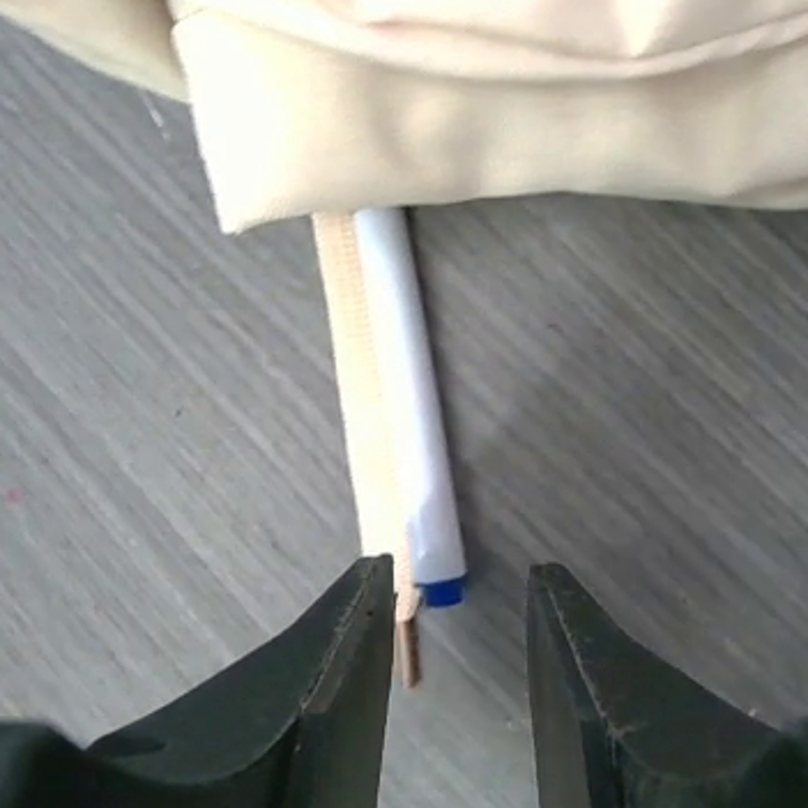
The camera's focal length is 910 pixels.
Tell me how far the end effector's fingertips are from the white pen. No need to be exact. Tell me briefly.

Estimated at 5 centimeters.

How far away does the small blue cap sit from the point where this was shot? No need to be exact. Tell me briefly.

About 16 centimeters.

